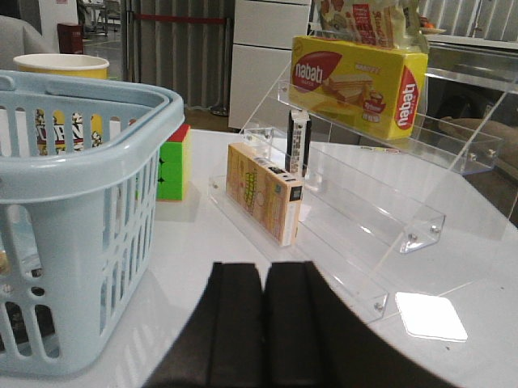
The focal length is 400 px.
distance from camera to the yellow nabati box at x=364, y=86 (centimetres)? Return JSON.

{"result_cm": 44.9}

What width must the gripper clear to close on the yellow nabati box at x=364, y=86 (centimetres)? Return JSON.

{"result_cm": 9.2}

